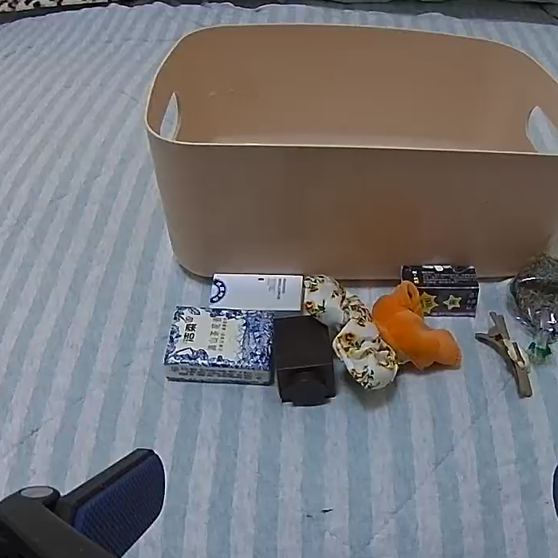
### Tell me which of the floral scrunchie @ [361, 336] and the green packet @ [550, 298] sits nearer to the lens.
The floral scrunchie.

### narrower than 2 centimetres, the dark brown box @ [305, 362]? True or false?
False.

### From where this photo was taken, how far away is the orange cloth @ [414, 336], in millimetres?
341 millimetres.

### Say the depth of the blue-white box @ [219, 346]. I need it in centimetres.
33.8 centimetres.

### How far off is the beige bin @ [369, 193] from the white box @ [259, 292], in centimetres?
9.6 centimetres.

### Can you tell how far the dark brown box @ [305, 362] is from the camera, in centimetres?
32.4 centimetres.

